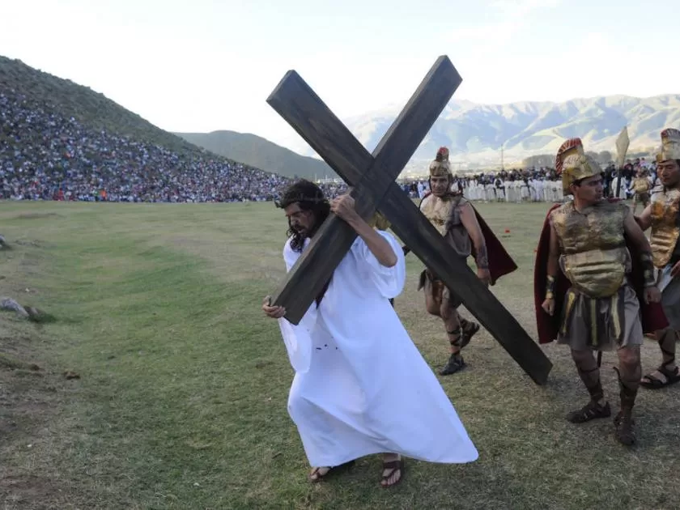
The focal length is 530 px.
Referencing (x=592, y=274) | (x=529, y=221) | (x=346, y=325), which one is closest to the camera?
(x=346, y=325)

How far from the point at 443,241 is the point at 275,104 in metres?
1.32

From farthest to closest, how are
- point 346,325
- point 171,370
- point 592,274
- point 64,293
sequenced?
point 64,293
point 171,370
point 592,274
point 346,325

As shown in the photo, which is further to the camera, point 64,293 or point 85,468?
point 64,293

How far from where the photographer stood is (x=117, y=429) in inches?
148

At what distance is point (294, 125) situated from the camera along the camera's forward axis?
253 centimetres

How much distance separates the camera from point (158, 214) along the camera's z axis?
76.4 ft

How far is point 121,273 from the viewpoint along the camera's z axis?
10368 millimetres

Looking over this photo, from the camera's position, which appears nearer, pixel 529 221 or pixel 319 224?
pixel 319 224

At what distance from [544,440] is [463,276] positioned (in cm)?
118

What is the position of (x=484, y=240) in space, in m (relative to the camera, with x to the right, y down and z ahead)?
(1.28, -0.13, 4.73)

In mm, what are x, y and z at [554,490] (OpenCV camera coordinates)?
(1164, 1281, 2913)

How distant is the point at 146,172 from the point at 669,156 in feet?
136

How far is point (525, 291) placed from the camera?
798 centimetres

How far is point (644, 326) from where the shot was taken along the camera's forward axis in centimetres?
352

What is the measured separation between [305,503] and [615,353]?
11.6 ft

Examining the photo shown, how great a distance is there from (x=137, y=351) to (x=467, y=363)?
11.4ft

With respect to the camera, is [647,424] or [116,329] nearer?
[647,424]

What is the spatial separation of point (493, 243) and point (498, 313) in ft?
4.90

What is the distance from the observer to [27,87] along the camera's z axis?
4804 centimetres

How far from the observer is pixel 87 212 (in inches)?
935

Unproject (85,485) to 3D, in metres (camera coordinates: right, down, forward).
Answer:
(-1.47, 1.33, 2.98)

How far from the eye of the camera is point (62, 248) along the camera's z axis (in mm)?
13389
